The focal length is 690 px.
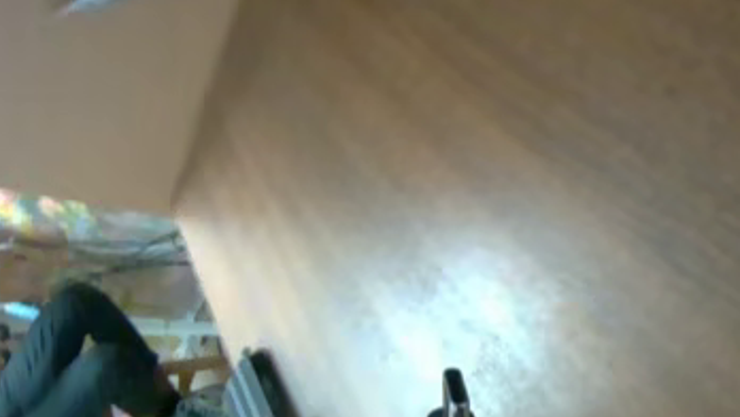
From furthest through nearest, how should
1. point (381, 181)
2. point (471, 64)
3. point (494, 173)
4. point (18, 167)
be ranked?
point (18, 167), point (381, 181), point (471, 64), point (494, 173)

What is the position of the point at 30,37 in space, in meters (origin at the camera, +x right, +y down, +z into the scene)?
(-0.349, -0.178, 0.785)

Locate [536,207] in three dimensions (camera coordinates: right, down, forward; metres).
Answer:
(0.099, -0.001, 0.400)

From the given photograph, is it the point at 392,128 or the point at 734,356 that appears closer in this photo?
the point at 734,356

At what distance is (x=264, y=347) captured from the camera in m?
0.67

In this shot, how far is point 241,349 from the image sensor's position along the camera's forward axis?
0.71 m

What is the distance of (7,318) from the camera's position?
2.11 meters

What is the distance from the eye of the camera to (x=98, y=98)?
2.768 ft

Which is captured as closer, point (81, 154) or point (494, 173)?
point (494, 173)

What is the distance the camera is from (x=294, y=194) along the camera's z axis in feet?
2.18

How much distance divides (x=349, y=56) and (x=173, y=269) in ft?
7.12

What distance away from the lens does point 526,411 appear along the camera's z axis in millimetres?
382

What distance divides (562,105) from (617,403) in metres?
0.17

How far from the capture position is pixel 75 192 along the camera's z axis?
0.89m

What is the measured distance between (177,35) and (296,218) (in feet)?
1.05

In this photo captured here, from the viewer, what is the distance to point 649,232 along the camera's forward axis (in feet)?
1.09

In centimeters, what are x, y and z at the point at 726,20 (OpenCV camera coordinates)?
(17.1, -9.1, 31.5)

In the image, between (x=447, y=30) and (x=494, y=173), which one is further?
(x=447, y=30)

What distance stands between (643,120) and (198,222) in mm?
626

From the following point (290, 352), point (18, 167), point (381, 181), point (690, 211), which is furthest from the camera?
point (18, 167)

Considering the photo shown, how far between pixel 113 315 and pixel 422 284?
62.44 inches

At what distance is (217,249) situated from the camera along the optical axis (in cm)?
80.2

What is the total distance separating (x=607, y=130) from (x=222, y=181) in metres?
0.54
